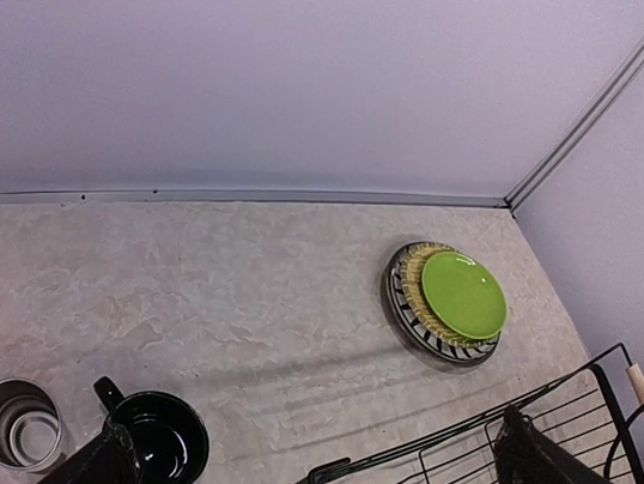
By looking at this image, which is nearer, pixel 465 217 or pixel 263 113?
pixel 263 113

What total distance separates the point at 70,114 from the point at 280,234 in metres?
0.32

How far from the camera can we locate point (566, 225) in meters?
0.84

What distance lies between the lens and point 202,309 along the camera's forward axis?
1.556 feet

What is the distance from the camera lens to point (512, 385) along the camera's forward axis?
589mm

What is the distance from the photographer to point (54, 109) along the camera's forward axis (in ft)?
1.33

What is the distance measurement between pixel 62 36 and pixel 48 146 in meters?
0.16

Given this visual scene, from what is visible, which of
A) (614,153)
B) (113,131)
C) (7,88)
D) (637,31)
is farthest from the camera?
(614,153)

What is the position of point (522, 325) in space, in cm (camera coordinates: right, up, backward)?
(35.5, -14.7, -68.2)

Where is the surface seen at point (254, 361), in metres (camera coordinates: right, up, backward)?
(-0.076, -0.135, -0.462)

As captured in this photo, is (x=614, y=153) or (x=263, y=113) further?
(x=614, y=153)

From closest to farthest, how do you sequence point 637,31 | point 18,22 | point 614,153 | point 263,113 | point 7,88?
point 18,22, point 7,88, point 263,113, point 637,31, point 614,153

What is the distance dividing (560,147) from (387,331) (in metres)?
0.61

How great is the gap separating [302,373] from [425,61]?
1.433ft

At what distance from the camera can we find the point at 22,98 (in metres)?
0.37

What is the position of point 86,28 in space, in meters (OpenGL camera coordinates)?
(-0.236, 0.217, -0.344)

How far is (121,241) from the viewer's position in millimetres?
481

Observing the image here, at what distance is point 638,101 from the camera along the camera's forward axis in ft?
2.16

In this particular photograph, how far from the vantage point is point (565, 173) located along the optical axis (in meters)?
0.84

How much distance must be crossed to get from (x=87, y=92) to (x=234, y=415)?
1.286 ft

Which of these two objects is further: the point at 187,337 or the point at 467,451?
the point at 467,451

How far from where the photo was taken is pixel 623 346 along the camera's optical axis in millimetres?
692

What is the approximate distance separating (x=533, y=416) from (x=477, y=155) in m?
0.48
